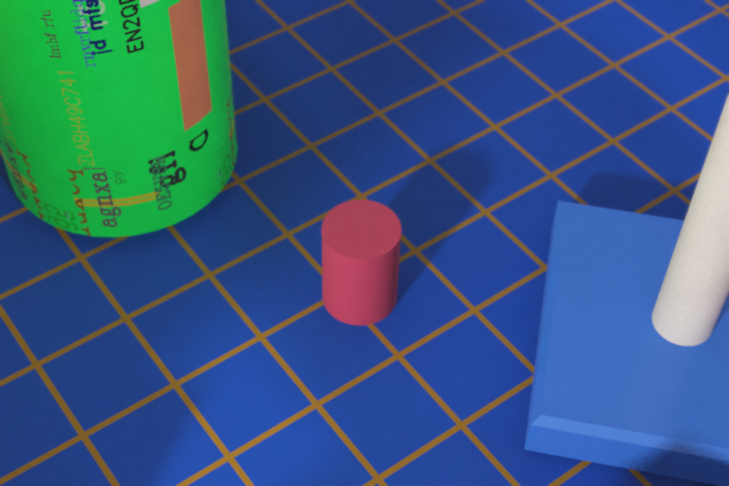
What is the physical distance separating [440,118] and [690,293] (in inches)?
4.50

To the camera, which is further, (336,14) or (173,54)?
(336,14)

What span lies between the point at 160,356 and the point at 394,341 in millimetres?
60

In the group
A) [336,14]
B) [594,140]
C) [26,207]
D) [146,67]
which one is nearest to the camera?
[146,67]

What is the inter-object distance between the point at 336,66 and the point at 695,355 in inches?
6.03

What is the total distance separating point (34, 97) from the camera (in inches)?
10.81

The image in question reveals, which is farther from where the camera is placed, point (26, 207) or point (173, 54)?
point (26, 207)

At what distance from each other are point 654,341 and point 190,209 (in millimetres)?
129

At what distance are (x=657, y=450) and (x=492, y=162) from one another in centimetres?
11.0

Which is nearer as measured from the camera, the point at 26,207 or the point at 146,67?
the point at 146,67

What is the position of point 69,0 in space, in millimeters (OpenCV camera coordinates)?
(-65, -53, 251)

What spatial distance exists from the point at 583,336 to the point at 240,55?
0.156 metres

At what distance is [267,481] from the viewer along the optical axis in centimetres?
26.9

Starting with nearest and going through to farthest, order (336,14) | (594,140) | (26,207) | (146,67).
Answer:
(146,67) < (26,207) < (594,140) < (336,14)

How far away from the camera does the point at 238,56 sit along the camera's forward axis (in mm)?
371

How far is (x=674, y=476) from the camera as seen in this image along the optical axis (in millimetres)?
270

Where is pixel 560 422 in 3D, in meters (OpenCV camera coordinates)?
(0.045, 0.042, 0.265)

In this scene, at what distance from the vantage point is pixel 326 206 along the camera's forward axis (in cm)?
32.8

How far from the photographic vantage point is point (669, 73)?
370 millimetres

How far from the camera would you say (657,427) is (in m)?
0.264

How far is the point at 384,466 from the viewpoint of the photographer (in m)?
0.272

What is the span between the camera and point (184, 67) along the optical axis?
28.0 centimetres

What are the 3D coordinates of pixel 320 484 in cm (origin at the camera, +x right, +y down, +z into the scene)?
(-1.0, 5.7, 26.9)
